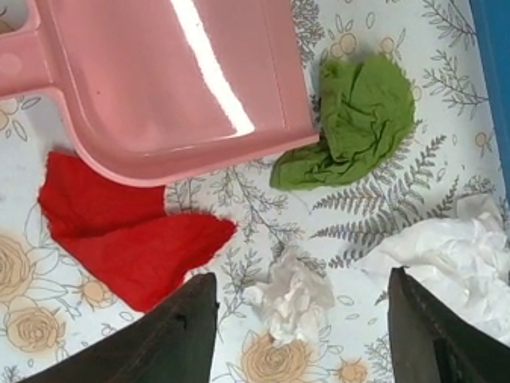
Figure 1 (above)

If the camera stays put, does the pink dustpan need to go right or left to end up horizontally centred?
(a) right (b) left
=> (a) right
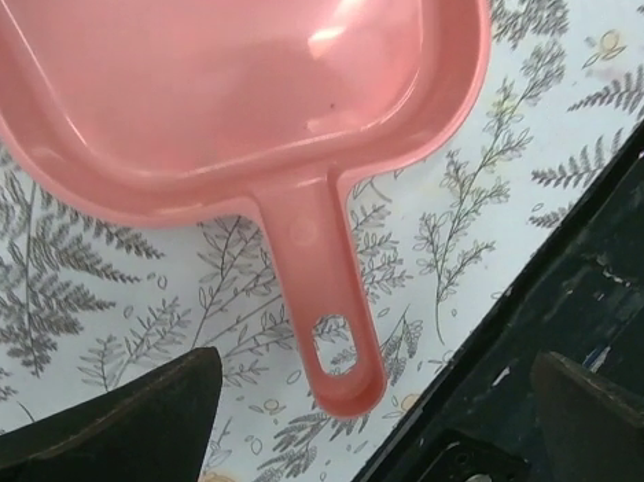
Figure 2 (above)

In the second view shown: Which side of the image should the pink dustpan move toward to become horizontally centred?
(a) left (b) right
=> (b) right
